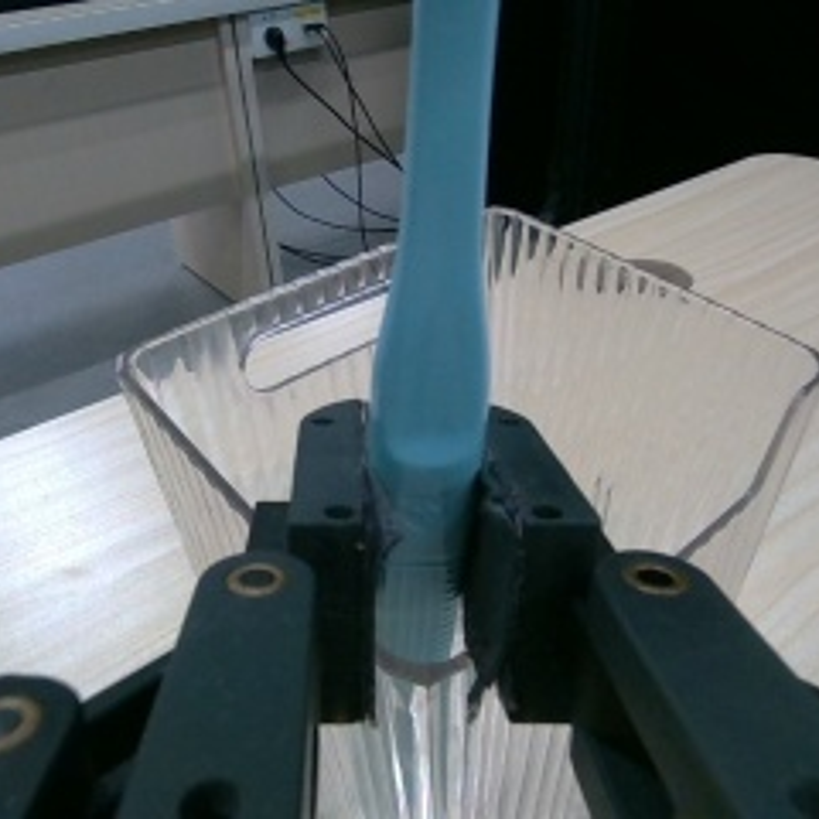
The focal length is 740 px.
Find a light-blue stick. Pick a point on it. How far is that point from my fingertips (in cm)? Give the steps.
Where the fingertips would meet: at (418, 451), depth ≈ 11.2 cm
Light-blue stick: at (438, 278), depth ≈ 7.7 cm
Forward = object depth − fingertip depth = 7.7 − 11.2 = -3.5 cm
Right of the fingertips ≈ -0.1 cm
Down from the fingertips ≈ -2.0 cm
Total distance = √(forward² + right² + down²) = √((-3.5)² + (-0.1)² + (-2.0)²) = 4.0 cm
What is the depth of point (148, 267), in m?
2.26
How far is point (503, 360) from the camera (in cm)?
20.1
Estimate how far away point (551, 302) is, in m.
0.18
